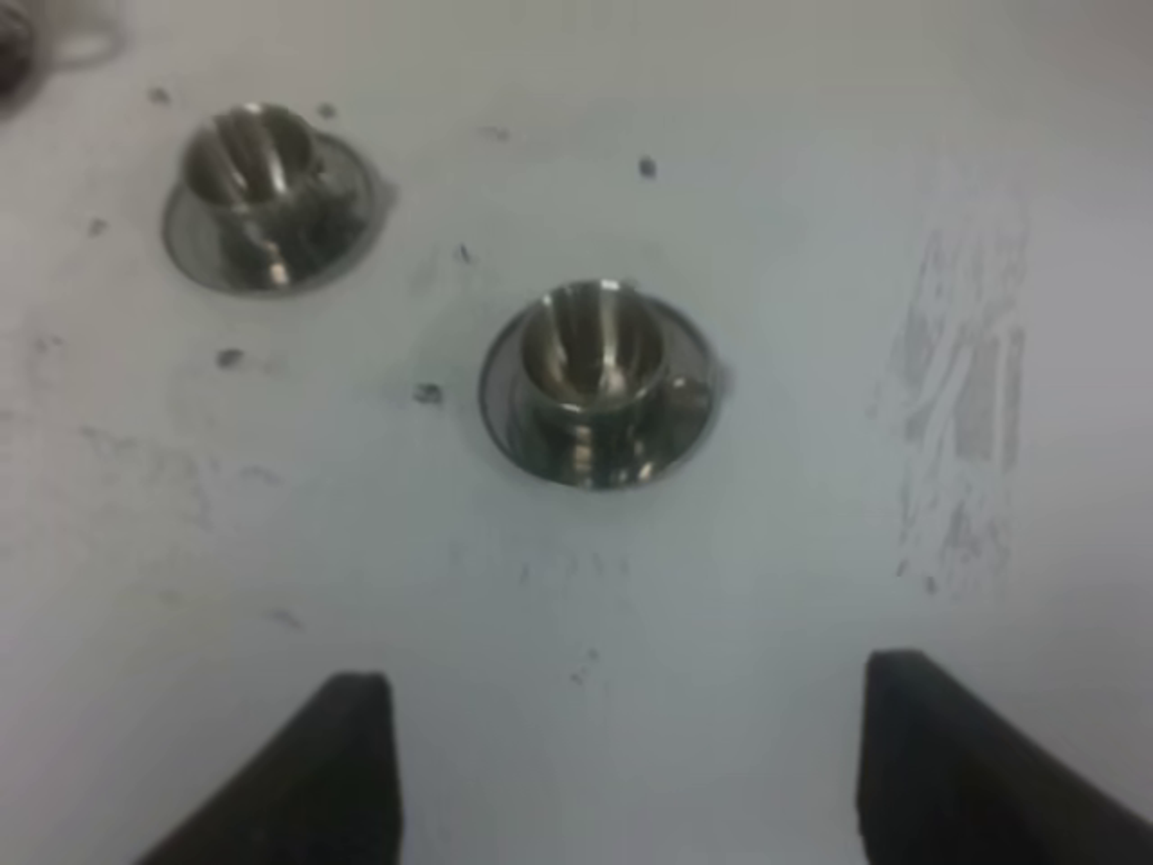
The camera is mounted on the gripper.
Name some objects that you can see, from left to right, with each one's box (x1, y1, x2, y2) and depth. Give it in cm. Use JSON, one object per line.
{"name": "metal saucer", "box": [162, 133, 387, 297], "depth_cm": 48.4}
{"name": "metal cup", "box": [182, 105, 344, 288], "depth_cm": 47.9}
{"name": "metal saucer", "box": [479, 297, 717, 490], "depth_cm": 42.5}
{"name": "metal cup", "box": [521, 279, 668, 442], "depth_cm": 43.0}

